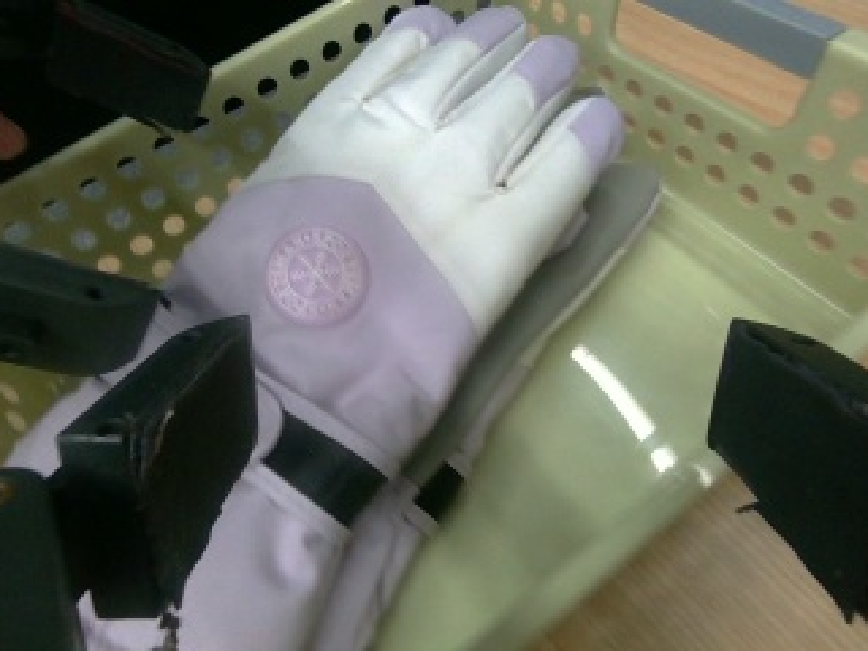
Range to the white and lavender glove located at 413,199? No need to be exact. About 18 centimeters from the camera.
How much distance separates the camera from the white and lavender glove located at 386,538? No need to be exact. About 17 centimeters from the camera.
